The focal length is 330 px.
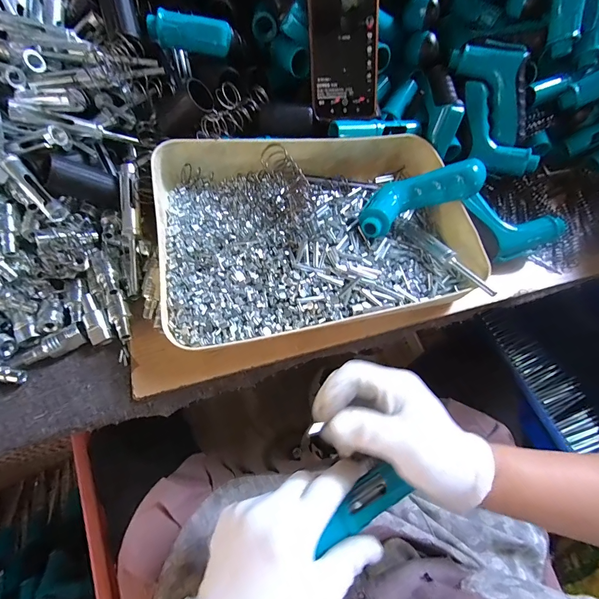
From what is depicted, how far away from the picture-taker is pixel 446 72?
1.347ft

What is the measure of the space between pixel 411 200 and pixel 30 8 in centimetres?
45.9

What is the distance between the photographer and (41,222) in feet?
1.072

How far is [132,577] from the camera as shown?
1.147 ft

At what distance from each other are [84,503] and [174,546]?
0.549ft

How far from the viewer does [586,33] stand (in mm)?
411

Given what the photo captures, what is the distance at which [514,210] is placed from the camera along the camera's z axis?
42.7 cm

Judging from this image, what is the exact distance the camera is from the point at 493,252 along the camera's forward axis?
0.378 meters

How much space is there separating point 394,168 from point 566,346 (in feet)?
2.278

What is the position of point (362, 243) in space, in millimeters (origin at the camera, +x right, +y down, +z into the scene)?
(67, -59, 344)

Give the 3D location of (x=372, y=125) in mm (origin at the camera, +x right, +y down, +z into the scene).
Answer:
(87, -207, 387)

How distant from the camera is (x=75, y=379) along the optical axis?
30.6cm

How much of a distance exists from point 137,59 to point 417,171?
1.135 feet

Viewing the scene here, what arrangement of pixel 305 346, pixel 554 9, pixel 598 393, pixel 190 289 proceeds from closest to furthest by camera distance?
pixel 190 289
pixel 305 346
pixel 554 9
pixel 598 393

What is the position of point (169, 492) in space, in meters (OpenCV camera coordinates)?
(-0.153, 0.227, 0.382)

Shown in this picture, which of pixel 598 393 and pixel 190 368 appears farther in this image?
pixel 598 393

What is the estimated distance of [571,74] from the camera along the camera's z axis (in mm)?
437

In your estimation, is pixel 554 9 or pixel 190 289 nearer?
pixel 190 289

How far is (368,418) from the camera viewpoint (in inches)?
9.03

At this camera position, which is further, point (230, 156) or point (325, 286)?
point (230, 156)

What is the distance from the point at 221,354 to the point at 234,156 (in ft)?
0.721

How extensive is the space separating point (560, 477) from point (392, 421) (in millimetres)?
141

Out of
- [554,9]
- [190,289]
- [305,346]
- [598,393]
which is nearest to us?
[190,289]
